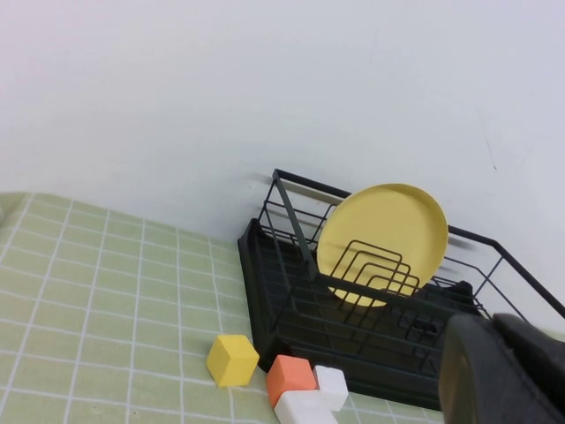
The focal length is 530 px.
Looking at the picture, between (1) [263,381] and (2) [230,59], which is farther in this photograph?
(2) [230,59]

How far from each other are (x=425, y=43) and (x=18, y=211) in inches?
24.00

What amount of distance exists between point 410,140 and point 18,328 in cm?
60.2

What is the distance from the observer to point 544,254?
0.977 metres

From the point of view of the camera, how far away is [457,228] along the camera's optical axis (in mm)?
920

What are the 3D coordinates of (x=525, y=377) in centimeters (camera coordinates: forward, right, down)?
(8.6, 3.9, 2.5)

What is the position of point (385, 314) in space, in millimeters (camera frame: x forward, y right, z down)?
(810, 161, 144)

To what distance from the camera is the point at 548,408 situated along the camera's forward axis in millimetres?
77

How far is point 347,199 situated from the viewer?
2.431ft

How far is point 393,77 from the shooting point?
78.8 cm

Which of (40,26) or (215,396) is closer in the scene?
(215,396)

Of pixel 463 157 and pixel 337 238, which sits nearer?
pixel 337 238

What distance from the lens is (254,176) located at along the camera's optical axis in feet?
2.688

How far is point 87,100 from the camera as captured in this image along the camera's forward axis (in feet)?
2.400

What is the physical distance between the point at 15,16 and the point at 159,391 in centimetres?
50.0

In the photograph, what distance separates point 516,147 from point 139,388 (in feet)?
2.259

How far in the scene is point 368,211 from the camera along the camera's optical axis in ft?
2.500
